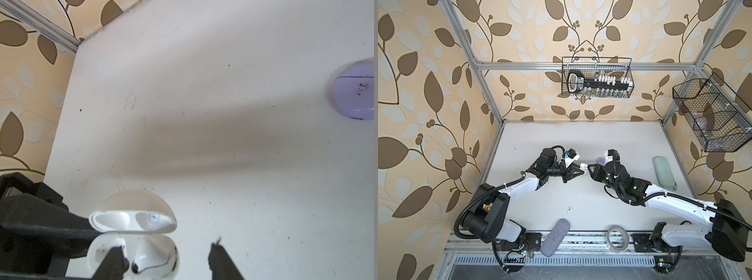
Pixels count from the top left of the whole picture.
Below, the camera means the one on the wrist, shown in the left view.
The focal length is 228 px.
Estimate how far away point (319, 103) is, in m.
0.234
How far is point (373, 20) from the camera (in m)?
0.226
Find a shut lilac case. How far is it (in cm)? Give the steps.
Pixel: (366, 90)
Opposite edges: (361, 119), (371, 61)
Size in the image = √((371 − 361)² + (119 − 61)²) = 59 px
Actual size ≈ 5.0 cm
Depth = focal length × actual size / size in the image = 228 × 5.0 / 59 = 19.3 cm
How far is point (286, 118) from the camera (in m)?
0.250
